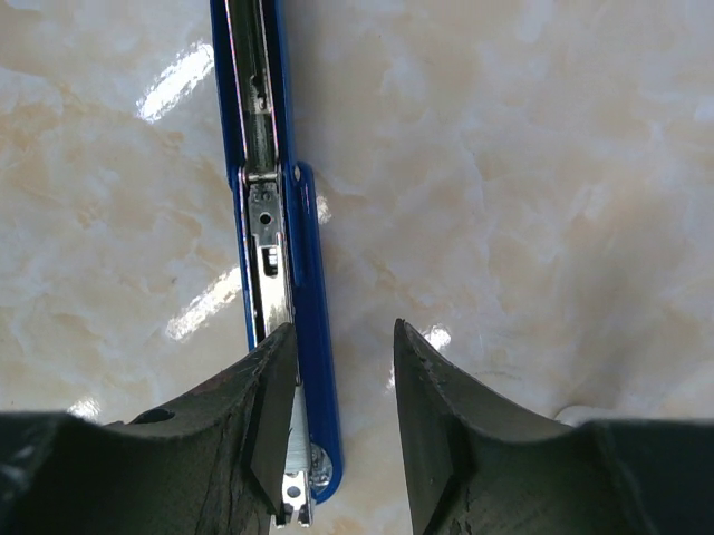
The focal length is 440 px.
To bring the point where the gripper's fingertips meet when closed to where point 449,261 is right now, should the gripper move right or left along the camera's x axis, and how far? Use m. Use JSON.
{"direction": "right", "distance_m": 0.043}

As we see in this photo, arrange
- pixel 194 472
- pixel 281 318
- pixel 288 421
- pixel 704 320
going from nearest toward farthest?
pixel 194 472
pixel 288 421
pixel 281 318
pixel 704 320

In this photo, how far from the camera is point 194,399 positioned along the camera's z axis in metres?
0.082

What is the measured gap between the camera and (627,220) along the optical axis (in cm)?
18.3

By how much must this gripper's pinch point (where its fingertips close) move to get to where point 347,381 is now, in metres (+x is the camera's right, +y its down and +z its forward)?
(0.000, 0.029, 0.047)

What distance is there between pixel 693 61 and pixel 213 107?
194 mm

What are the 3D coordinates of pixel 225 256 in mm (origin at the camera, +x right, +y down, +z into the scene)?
(-56, -6, 187)

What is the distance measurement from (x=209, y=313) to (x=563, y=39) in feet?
0.609

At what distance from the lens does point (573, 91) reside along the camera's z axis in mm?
176

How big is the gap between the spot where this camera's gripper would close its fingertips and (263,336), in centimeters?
3.6

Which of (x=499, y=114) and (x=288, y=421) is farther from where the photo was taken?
(x=499, y=114)

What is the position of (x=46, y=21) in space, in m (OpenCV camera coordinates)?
(-0.124, -0.100, 0.173)

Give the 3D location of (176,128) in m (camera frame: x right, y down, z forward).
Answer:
(-0.074, -0.059, 0.179)

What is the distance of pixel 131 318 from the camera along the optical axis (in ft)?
0.630

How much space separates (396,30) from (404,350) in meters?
0.129

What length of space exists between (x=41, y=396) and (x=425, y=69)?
0.222 meters

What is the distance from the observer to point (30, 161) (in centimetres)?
18.2

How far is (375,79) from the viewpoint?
0.576 feet

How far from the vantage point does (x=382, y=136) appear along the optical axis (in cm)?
17.9

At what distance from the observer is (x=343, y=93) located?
17.6 cm

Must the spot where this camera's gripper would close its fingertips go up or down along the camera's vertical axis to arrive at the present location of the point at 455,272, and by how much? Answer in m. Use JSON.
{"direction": "up", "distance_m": 0.020}

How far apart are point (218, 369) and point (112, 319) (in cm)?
5.2

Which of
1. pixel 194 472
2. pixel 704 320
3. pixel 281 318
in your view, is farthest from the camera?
pixel 704 320

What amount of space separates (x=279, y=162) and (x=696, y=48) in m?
0.171

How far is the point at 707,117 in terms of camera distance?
177 mm

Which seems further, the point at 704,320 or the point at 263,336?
the point at 704,320

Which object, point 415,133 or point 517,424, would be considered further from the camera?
point 415,133
